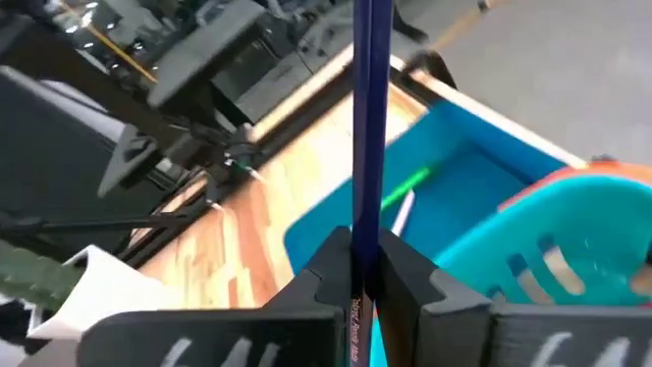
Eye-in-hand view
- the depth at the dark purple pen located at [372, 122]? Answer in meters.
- 0.074 m
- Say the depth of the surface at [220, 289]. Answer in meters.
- 0.524 m
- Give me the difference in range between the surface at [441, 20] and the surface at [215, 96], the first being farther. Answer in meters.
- 0.962 m
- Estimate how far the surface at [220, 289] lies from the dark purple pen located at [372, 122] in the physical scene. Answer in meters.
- 0.518 m
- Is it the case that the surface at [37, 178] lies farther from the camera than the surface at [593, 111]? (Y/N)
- Y
